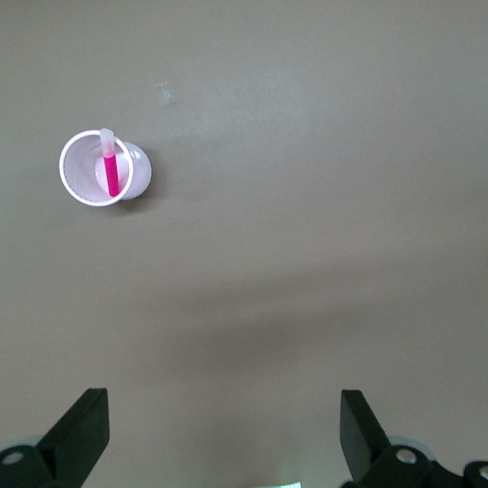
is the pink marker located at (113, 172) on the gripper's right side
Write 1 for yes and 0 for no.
0
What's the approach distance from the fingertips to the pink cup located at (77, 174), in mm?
362 mm
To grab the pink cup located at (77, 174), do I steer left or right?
Left
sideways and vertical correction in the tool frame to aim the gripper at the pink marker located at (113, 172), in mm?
Left: 170 mm; up: 130 mm
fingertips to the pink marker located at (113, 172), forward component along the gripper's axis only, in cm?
36.0 cm
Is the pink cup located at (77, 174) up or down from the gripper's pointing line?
Up
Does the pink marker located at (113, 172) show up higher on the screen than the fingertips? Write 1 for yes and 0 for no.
1
